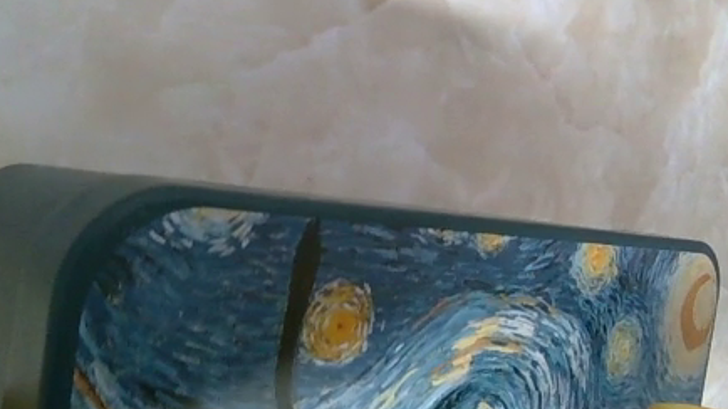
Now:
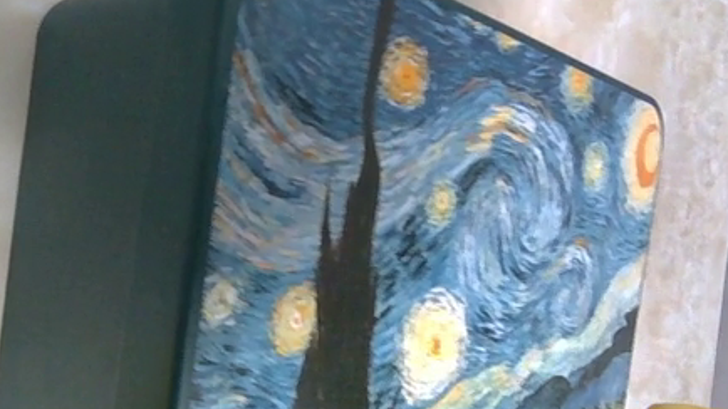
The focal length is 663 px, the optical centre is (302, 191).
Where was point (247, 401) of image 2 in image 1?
out of view
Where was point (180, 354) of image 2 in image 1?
out of view
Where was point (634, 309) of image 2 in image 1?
out of view
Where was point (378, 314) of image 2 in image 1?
out of view
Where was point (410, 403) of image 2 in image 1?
out of view
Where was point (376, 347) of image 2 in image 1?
out of view
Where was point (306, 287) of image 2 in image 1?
out of view
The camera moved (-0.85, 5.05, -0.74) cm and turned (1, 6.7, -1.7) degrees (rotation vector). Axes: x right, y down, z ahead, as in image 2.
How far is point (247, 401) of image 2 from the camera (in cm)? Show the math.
Match in image 1: out of view, so can't triangulate
Estimated depth ≈ 10.1 cm
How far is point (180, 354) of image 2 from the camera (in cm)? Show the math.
Match in image 1: out of view, so can't triangulate
Estimated depth ≈ 9.2 cm
